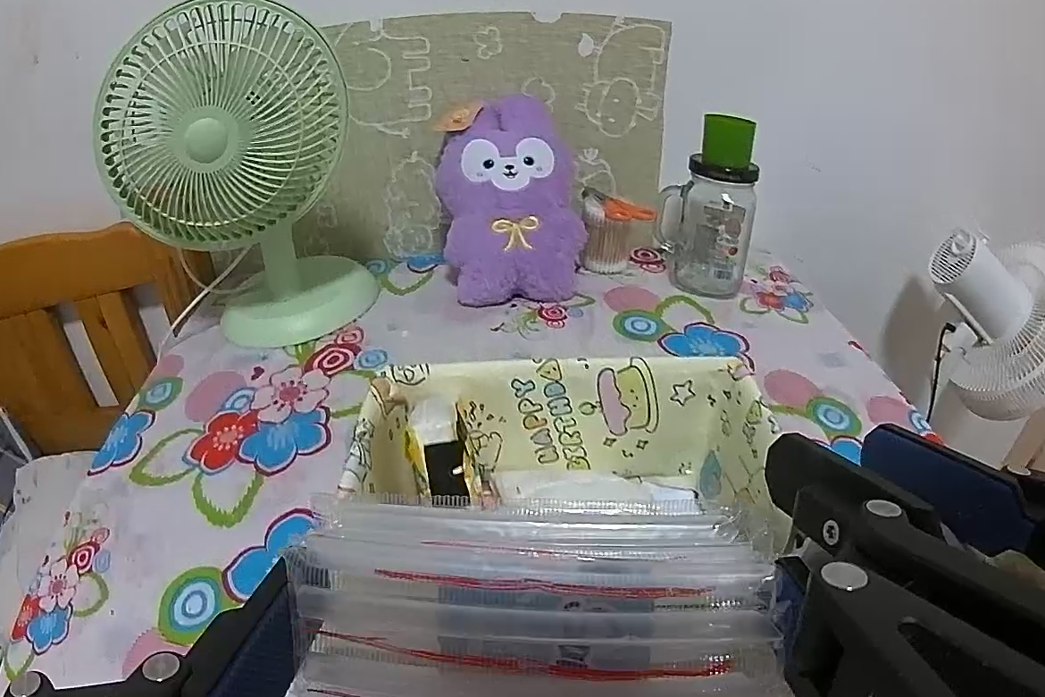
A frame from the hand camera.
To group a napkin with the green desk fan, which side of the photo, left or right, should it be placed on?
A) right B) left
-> B
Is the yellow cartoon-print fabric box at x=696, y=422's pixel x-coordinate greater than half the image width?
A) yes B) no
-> A
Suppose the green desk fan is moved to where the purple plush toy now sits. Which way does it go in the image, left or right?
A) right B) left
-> A
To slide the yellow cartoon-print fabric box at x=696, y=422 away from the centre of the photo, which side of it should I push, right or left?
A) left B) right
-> A
